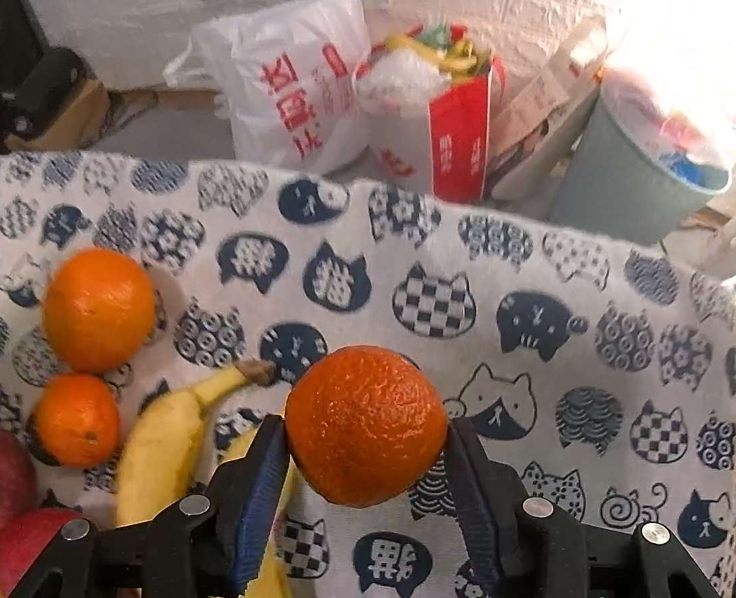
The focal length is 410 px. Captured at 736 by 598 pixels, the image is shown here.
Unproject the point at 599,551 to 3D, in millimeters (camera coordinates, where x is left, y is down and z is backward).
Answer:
(-45, 47, -59)

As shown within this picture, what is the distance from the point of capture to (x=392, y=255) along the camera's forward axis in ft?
0.67

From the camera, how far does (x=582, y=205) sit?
586 mm

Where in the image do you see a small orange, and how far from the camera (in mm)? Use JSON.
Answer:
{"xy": [367, 425], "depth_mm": 96}

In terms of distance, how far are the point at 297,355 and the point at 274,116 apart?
1.619ft

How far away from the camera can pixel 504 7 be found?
0.50 meters

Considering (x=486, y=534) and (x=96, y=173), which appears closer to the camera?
(x=486, y=534)

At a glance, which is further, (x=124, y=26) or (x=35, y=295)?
(x=124, y=26)

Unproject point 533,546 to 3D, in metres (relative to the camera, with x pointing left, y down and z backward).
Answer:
(-0.031, 0.045, -0.062)

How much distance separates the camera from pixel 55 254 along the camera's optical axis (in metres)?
0.22

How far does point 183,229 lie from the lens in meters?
0.21

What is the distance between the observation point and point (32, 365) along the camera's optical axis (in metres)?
0.19

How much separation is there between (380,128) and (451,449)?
493mm

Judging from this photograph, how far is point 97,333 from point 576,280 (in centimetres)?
23.7

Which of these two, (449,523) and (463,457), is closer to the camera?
(463,457)

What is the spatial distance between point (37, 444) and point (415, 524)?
0.22 metres

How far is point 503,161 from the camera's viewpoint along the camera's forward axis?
61.6 centimetres

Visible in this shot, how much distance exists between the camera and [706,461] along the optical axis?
0.16 meters
